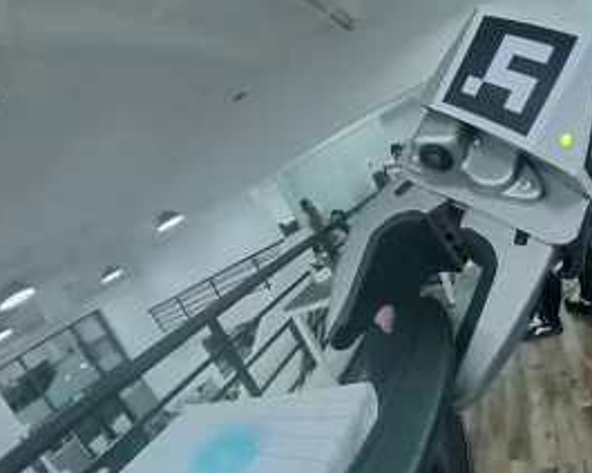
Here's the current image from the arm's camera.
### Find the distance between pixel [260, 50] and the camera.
4.21 meters

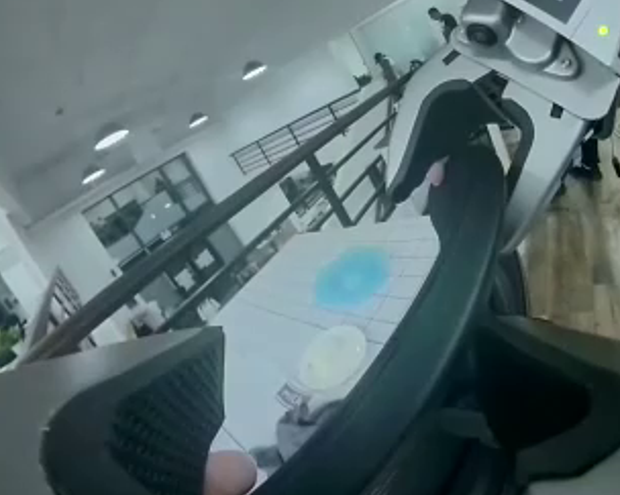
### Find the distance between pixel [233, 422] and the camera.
0.64 meters

